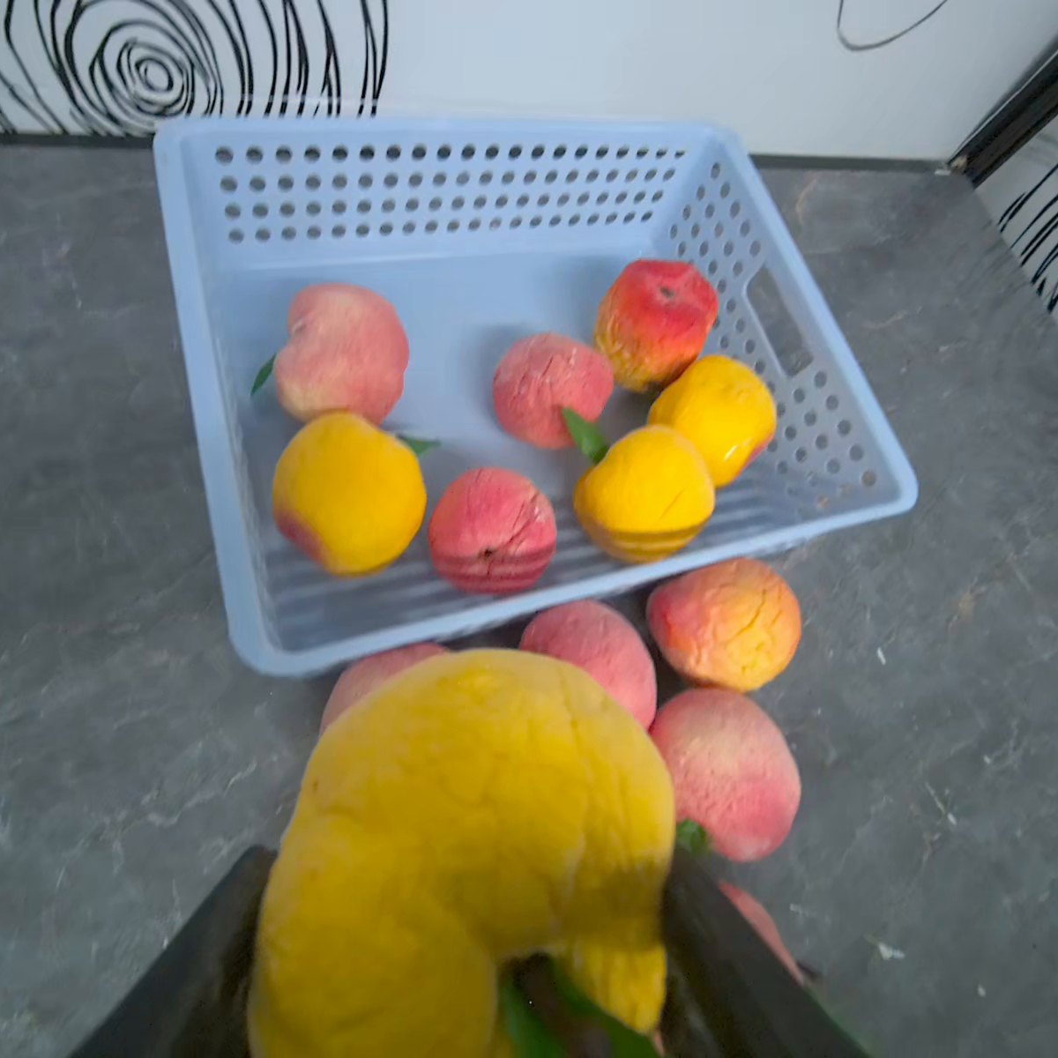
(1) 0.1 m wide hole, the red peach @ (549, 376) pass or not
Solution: yes
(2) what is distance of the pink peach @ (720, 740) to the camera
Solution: about 0.256 m
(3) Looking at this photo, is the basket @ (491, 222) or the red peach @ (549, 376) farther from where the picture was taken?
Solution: the basket
